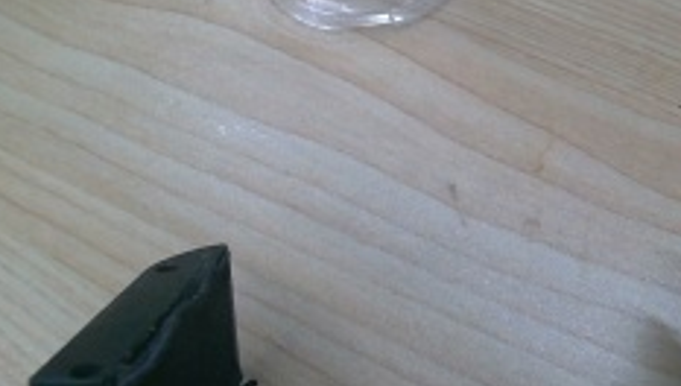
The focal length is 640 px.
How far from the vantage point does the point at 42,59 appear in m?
0.148

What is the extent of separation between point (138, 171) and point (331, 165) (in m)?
0.037

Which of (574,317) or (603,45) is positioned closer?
(574,317)

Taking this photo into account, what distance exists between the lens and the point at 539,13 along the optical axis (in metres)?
0.143

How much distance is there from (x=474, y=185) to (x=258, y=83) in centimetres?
5.1

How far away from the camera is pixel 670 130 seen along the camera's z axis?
122 mm

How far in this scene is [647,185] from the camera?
4.56 inches

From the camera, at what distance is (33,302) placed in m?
0.115

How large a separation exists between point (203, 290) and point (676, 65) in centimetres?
11.0

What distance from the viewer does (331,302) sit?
0.359 feet

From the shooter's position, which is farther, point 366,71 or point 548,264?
point 366,71

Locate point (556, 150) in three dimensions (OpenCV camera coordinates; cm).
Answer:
(4.3, -0.8, 12.2)

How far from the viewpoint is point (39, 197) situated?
128 millimetres

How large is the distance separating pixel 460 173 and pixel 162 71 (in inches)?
2.69

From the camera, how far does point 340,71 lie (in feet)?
0.455

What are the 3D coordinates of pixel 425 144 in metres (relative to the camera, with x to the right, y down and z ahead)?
(0.017, -0.009, 0.126)

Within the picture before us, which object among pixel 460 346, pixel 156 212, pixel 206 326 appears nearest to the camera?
pixel 206 326

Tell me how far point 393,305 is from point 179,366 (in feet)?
0.149

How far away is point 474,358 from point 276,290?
1.42 inches

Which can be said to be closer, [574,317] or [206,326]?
[206,326]

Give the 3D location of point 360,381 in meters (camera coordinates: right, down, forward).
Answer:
(0.003, 0.030, 0.101)

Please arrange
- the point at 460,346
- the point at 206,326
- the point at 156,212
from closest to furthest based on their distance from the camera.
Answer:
1. the point at 206,326
2. the point at 460,346
3. the point at 156,212

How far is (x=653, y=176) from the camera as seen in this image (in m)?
0.117
